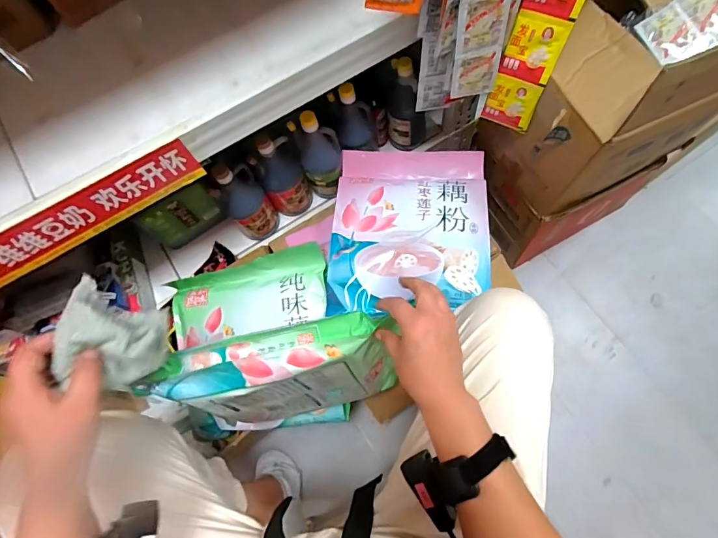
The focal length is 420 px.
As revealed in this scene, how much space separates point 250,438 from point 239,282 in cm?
36.1

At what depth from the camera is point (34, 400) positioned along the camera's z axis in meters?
0.368

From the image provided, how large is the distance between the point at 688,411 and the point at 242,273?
0.950 metres

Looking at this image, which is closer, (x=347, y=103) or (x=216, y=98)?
(x=216, y=98)

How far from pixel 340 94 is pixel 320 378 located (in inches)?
18.78

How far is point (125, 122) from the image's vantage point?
572mm

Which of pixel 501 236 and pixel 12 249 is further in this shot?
pixel 501 236

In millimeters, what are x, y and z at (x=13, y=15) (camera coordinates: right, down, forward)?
(-441, -326, 581)

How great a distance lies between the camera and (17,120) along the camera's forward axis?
0.584 m

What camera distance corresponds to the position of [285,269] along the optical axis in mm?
753

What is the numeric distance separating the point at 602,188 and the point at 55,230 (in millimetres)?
805

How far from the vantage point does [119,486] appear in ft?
1.618

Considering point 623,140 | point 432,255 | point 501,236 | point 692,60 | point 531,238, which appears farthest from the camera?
point 501,236

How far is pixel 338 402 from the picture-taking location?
2.367 ft

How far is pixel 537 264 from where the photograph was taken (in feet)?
3.118

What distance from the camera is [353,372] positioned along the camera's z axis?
0.549 meters

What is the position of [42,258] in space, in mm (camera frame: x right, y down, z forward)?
(-417, -13, 599)

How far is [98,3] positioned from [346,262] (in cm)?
51.1

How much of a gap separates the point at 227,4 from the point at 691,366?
109.9cm

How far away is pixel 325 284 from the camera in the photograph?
73.6cm

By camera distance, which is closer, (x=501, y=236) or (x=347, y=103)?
(x=347, y=103)

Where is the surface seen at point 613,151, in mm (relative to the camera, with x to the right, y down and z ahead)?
(357, -165, 560)

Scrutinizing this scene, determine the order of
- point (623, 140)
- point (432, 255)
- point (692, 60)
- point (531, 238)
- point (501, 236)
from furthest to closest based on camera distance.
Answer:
point (501, 236), point (531, 238), point (432, 255), point (623, 140), point (692, 60)
